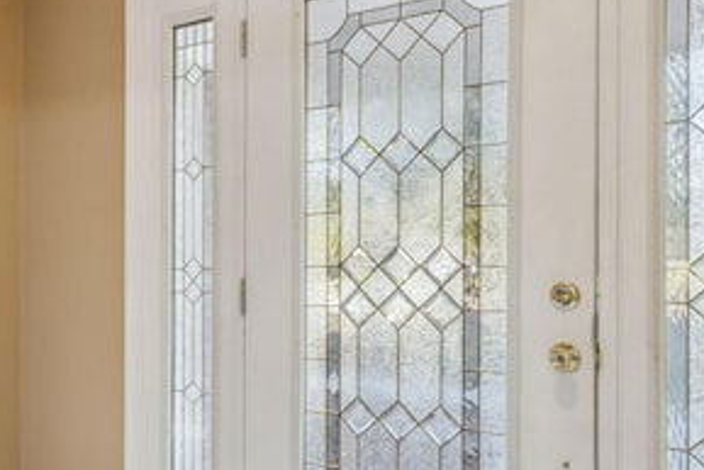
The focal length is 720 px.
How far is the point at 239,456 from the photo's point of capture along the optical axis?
7.25 feet

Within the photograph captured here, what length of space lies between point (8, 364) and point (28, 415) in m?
0.22

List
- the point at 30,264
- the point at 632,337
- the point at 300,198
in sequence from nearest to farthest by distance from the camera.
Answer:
the point at 632,337 < the point at 300,198 < the point at 30,264

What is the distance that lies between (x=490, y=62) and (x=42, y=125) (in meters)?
1.61

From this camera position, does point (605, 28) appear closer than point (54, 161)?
Yes

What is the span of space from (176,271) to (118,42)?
2.75 feet

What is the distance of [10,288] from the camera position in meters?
2.55

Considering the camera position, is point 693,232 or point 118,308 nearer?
point 693,232

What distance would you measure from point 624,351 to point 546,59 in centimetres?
73

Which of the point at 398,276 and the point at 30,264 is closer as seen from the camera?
the point at 398,276

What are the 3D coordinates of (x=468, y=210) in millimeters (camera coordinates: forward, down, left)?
(2008, -57, -284)

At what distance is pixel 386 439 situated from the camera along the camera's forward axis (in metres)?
2.06

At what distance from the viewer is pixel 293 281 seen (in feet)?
7.11

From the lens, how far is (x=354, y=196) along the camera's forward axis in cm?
212

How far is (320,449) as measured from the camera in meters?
2.13

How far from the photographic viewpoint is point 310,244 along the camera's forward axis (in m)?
2.16

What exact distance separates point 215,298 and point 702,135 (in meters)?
1.33

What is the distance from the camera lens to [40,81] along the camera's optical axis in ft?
8.54

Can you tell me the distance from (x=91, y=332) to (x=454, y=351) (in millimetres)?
1283

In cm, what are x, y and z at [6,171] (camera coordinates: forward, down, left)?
(254, -25, 131)

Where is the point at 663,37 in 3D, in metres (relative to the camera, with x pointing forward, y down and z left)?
(1.88, -0.44, -0.67)

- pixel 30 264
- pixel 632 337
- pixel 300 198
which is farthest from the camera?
pixel 30 264

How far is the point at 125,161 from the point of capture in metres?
2.41
